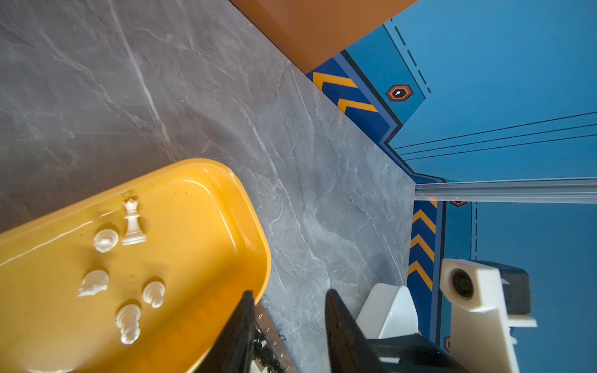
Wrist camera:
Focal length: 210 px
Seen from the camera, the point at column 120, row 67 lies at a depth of 21.8 cm.
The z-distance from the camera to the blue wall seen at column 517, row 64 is 30.2 cm.
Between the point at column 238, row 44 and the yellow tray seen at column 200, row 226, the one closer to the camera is the yellow tray seen at column 200, row 226.
